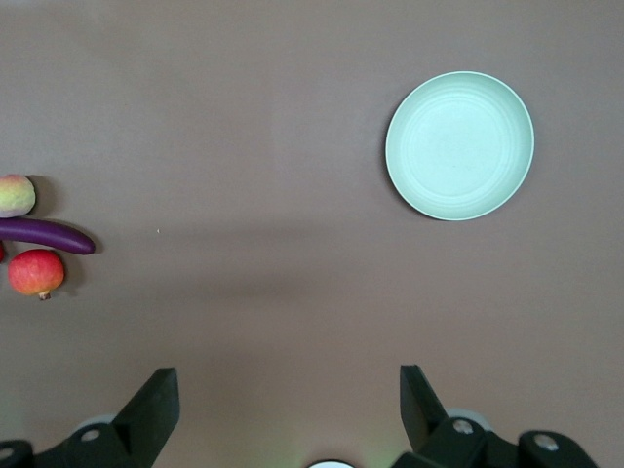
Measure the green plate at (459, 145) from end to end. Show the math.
Actual span ≈ 22.5 cm
Edge pixels: (459, 71), (459, 220)
Apparent span = 220 - 71 = 149 px
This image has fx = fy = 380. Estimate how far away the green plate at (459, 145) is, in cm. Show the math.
Depth = focal length × actual span / apparent span = 380 × 22.5 / 149 = 57.4 cm
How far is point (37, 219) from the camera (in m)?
0.660
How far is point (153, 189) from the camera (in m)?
0.638
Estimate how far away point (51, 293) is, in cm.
68.3
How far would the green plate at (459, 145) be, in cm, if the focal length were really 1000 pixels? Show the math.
Depth = focal length × actual span / apparent span = 1000 × 22.5 / 149 = 151.0 cm
